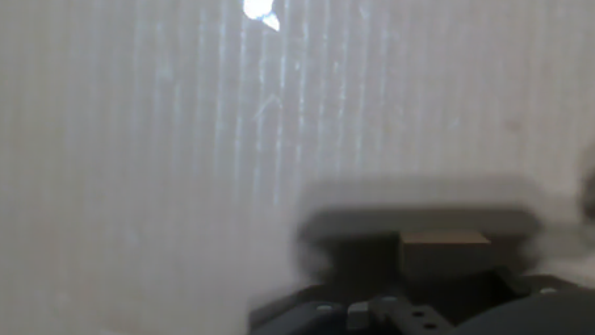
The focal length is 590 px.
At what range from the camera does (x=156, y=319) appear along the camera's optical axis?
0.24 meters

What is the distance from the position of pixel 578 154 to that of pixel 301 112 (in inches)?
4.43

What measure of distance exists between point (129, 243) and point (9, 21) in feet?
0.31

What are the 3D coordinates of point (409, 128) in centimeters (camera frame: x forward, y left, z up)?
(23.2, -4.4, 1.6)

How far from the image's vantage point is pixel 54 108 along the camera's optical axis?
23.3 cm

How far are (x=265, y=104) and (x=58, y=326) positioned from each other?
0.379 feet

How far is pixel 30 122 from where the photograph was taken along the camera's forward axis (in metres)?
0.23

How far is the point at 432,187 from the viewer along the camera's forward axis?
0.765 feet

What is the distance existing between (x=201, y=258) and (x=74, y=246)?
48 mm

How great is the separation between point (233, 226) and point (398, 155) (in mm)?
71

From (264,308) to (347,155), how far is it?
0.07 metres

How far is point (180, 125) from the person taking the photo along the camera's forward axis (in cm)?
23.3

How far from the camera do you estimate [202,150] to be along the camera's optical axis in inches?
9.20

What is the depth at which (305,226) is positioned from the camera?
23.5 centimetres

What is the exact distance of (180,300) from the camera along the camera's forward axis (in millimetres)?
237

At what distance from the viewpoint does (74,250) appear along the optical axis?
23.6cm

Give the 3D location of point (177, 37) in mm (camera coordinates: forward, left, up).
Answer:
(231, 46, 50)

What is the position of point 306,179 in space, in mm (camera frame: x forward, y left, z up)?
(234, -4, -5)
